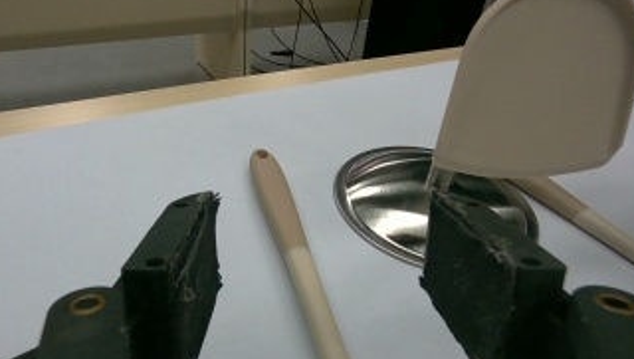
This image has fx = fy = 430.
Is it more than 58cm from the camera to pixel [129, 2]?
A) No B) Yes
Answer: B
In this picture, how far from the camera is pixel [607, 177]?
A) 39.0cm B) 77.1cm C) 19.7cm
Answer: A
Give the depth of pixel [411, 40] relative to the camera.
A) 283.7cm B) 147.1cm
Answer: B
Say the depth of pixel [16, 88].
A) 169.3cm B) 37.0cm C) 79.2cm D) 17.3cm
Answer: A
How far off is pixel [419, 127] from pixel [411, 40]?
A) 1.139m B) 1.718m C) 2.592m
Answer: A
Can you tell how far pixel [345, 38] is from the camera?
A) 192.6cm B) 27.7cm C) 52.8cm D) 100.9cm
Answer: A
